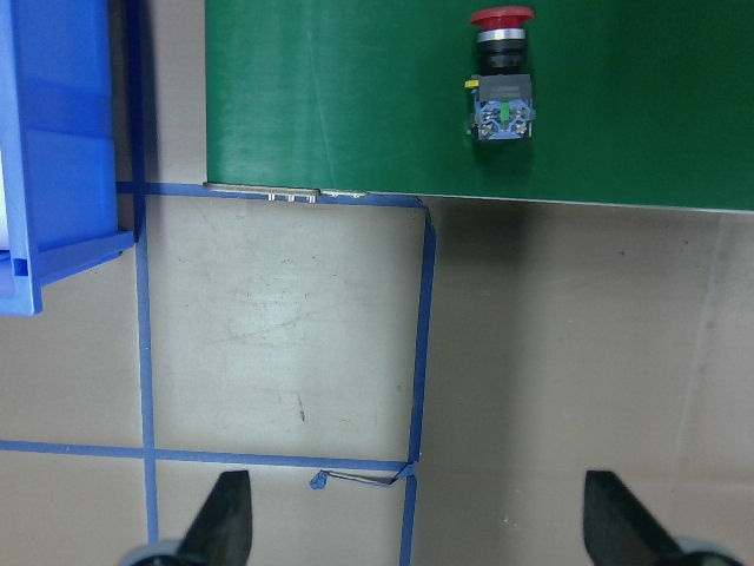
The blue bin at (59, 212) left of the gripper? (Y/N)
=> Y
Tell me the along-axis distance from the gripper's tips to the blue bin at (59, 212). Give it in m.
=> 0.208 meters
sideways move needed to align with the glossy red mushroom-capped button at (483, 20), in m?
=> right 0.049 meters
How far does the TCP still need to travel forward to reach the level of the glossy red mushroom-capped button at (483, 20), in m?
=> 0.195 meters
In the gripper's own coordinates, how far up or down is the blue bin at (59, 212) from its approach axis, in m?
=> up 0.082 meters
